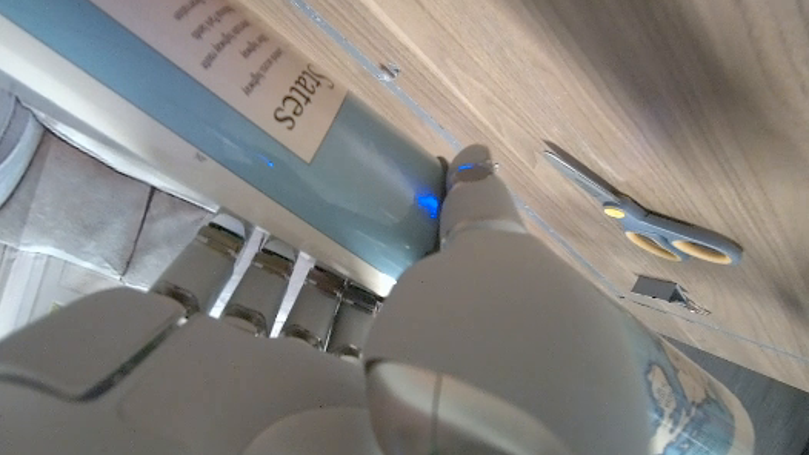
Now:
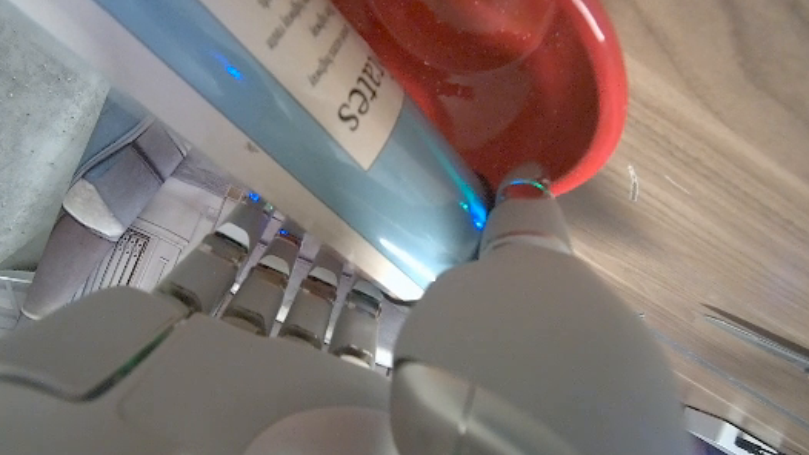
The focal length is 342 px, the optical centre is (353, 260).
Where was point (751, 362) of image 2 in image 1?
[569, 209]
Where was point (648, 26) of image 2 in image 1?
out of view
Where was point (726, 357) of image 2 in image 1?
[553, 207]
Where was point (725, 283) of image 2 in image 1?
[565, 107]
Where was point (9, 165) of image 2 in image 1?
out of view
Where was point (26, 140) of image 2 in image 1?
out of view
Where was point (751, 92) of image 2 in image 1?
out of view
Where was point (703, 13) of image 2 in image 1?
out of view
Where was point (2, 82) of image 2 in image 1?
out of view
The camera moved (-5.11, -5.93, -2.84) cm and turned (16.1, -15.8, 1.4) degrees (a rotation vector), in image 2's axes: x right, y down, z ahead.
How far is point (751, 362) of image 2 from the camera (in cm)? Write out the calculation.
Match in image 1: (569, 209)
Lens distortion: small, but non-square pixels can throw off triangulation
Estimated depth ≈ 36.7 cm
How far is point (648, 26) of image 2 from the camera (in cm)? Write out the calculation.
Match in image 1: out of view, so can't triangulate
Estimated depth ≈ 12.7 cm
